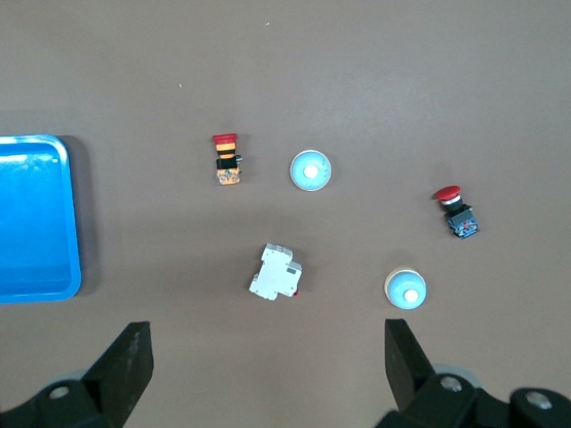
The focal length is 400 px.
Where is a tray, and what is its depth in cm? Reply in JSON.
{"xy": [21, 254], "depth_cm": 65.3}
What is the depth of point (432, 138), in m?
0.627
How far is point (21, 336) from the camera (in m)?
0.668
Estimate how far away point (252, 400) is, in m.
0.671
